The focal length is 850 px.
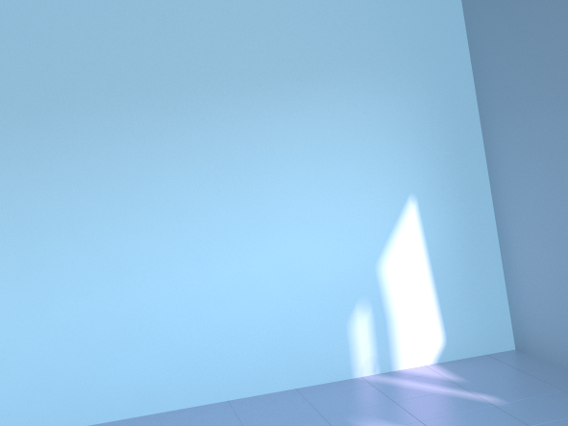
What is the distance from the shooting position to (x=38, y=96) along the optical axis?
181 inches

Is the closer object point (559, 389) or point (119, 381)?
point (559, 389)

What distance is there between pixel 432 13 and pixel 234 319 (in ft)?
7.08

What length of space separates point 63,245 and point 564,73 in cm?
271

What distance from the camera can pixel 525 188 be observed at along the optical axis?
4.67 meters

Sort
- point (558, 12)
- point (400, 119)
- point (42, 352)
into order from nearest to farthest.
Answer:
point (558, 12) → point (42, 352) → point (400, 119)

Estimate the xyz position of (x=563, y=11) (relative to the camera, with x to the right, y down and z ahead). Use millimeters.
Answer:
(1350, -974, 4088)

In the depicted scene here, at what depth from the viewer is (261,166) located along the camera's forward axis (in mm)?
4816

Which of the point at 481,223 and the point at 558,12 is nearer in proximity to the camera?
the point at 558,12

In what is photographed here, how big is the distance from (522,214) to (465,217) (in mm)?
395

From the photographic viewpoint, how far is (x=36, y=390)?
458cm

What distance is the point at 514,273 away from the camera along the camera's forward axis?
4.92 metres

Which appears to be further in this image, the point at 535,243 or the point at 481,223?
the point at 481,223

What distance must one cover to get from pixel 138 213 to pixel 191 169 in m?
0.37

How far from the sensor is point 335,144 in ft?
16.1

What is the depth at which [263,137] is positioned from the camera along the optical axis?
4.83 metres

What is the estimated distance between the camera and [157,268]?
4.65 metres

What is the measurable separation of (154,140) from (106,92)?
0.36 metres

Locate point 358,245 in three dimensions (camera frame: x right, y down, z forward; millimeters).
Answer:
(427, 188, 4888)

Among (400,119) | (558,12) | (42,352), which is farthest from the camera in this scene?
(400,119)

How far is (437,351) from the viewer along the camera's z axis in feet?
16.2

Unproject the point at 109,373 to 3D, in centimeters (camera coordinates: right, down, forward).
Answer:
(-94, 87, 464)

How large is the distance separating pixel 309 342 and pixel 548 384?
4.36 feet
